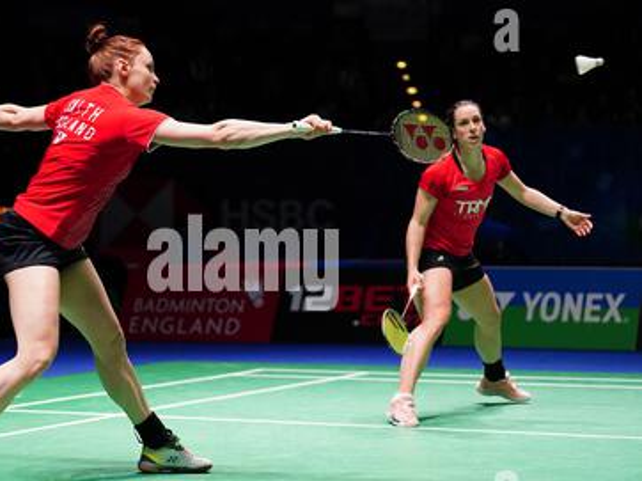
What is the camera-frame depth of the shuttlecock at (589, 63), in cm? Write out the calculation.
Edge pixels: (574, 62), (604, 62)
True span across the view ≈ 19.0 cm
Apparent span = 604 - 574 = 30 px
Focal length ≈ 1410 px
Depth = focal length × true span / apparent span = 1410 × 19.0 / 30 = 893.0 cm
